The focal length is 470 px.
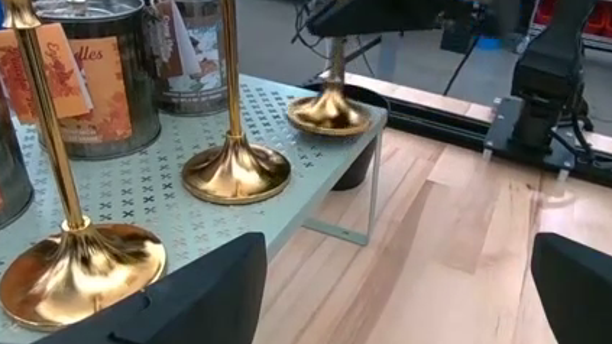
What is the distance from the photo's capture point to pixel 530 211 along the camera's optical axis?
1.784 feet

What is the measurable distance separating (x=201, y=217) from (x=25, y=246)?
0.275 ft

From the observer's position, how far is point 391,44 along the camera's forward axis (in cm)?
240.6

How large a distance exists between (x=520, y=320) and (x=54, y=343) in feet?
1.381

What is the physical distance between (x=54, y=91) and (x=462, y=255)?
385 millimetres

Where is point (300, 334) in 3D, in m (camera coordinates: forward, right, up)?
(0.387, -0.004, -0.134)

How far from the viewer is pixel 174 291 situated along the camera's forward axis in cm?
7.7

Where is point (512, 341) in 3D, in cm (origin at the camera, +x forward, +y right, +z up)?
(38.0, 17.7, -14.6)

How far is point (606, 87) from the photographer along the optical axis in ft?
11.638

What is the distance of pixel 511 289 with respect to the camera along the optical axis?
1.419 ft

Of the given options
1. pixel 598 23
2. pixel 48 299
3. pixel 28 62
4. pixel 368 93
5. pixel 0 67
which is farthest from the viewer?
pixel 598 23

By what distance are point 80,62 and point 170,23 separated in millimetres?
66

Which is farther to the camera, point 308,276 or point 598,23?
point 598,23

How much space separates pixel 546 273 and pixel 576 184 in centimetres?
60.2

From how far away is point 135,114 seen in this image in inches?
12.60

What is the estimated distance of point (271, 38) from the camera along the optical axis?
3.540 m

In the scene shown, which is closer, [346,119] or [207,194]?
[207,194]

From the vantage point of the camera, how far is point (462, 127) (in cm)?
71.1

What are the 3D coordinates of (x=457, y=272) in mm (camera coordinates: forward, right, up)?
(452, 152, -100)

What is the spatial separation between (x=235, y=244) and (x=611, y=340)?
0.073 metres

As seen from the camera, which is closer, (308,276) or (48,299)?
(48,299)

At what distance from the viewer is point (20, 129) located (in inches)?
13.19

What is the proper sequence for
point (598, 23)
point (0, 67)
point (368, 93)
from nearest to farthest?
point (0, 67) → point (368, 93) → point (598, 23)
